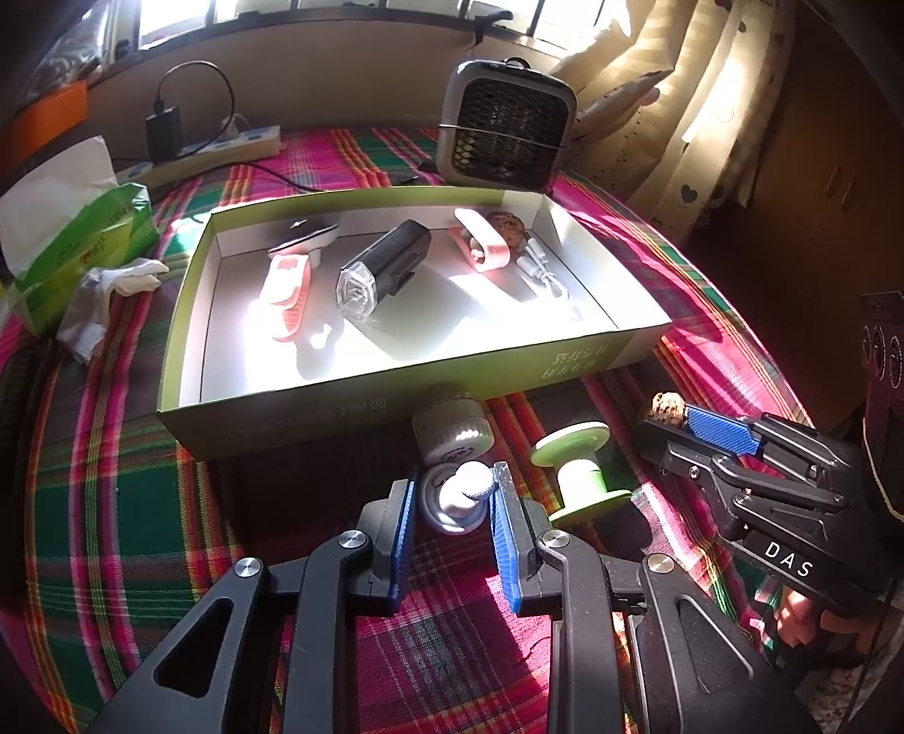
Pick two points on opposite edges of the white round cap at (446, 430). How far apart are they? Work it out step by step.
Real size ~ 2.6 cm
Edges: (415, 438), (487, 420)
Size in pixels = sqrt((487 - 415)**2 + (438 - 420)**2) = 74 px
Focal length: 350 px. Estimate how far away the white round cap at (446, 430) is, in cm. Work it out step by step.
Distance from the camera = focal length * real size / size in pixels = 350 * 2.6 / 74 = 12.3 cm
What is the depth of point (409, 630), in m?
0.095
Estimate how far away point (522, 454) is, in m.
0.145
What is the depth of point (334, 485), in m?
0.121
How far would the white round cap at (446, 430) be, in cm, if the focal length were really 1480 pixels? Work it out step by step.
Distance from the camera = focal length * real size / size in pixels = 1480 * 2.6 / 74 = 52.0 cm
